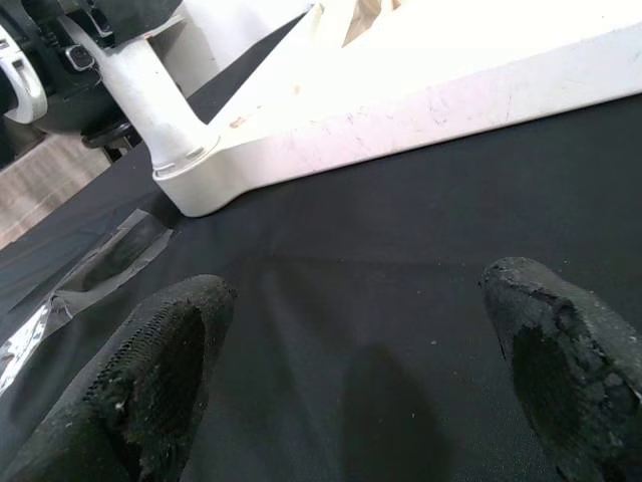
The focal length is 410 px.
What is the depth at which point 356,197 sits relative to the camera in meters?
0.23

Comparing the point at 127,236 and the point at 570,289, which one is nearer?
the point at 570,289

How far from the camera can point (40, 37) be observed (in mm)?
199

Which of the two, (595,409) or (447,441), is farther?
(447,441)

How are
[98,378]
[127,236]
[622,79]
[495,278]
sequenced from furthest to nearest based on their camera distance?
[127,236], [622,79], [495,278], [98,378]

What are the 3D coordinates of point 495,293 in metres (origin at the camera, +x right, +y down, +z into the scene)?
(0.040, 0.013, 0.093)

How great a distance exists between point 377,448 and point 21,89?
22.4cm

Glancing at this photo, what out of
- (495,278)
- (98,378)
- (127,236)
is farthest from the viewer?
(127,236)

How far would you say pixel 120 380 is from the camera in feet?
0.20

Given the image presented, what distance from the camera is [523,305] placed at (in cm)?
8.0

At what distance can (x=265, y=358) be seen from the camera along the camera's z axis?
165 mm

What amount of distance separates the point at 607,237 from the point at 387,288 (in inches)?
3.27

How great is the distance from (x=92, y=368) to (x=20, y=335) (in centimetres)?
24.3

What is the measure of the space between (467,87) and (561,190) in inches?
2.91

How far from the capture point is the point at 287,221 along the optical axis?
241 millimetres

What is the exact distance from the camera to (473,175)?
0.675 ft

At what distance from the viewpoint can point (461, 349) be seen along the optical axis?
13.7cm

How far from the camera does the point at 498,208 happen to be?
0.18m

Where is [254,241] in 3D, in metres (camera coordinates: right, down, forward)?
(-0.039, 0.003, 0.238)

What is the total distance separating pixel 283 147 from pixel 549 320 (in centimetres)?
20.8

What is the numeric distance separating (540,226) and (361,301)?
7.9 centimetres

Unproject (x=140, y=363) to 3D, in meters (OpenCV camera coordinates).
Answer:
(-0.029, 0.020, 0.064)

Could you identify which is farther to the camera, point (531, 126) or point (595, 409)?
point (531, 126)
